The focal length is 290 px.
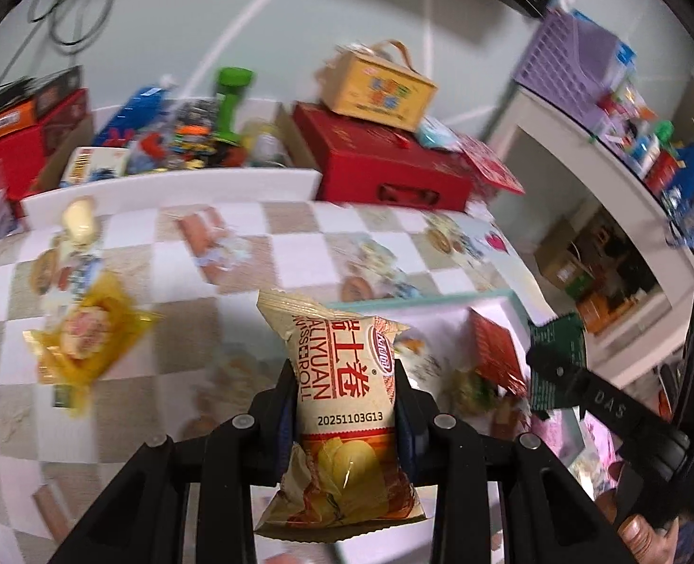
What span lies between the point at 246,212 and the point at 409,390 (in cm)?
28.0

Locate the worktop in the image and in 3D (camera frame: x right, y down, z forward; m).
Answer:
[294,252], at (-0.055, -0.031, 0.300)

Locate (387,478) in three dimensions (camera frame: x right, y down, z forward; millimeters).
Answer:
(13, 62, 76)

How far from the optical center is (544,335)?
0.591 feet

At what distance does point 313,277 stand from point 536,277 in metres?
1.603

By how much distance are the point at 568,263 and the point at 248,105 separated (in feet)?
5.677

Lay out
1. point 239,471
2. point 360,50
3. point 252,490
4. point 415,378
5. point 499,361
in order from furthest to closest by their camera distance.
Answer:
point 360,50, point 499,361, point 415,378, point 252,490, point 239,471

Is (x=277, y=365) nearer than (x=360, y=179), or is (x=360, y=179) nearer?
(x=277, y=365)

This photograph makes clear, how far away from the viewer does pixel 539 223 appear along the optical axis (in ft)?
4.449

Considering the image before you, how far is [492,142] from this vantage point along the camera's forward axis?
2.314 ft

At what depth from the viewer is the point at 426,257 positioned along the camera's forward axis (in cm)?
36.9

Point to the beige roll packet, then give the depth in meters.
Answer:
[344, 399], 0.085 meters

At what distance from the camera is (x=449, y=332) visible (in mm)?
299

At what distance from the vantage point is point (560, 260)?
1355 mm

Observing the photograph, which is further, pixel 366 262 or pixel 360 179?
pixel 360 179

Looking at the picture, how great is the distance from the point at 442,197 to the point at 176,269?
48.8cm

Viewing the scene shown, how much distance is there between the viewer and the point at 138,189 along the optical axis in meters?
0.258

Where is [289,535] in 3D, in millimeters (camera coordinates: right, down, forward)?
(-18, 81, 65)

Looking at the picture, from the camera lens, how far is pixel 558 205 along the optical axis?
4.181ft
